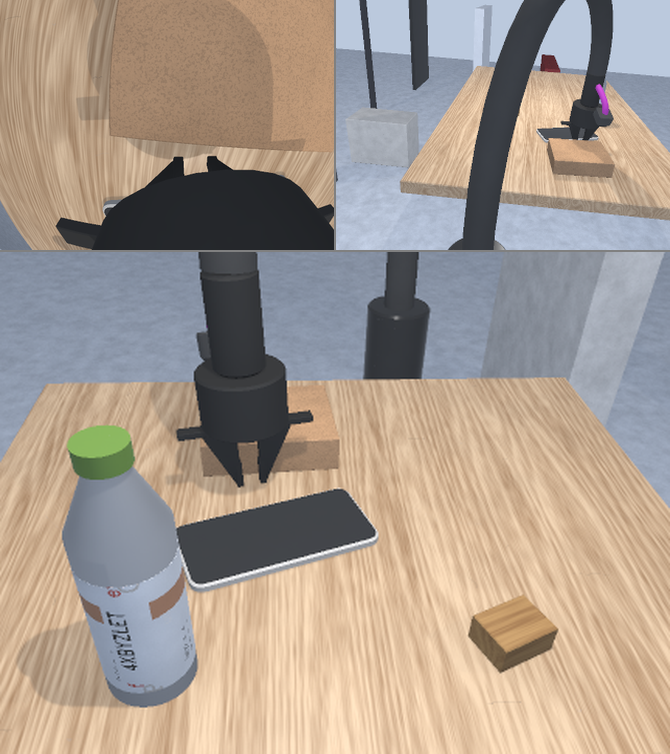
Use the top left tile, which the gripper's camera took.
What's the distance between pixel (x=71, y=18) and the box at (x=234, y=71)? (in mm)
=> 99 millimetres
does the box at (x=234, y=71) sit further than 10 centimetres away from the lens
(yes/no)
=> no
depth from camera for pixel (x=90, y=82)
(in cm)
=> 10.1 centimetres
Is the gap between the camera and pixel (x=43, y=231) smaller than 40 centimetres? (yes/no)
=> yes
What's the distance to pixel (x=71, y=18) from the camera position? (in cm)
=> 8.5 centimetres
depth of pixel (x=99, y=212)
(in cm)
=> 14.4 centimetres
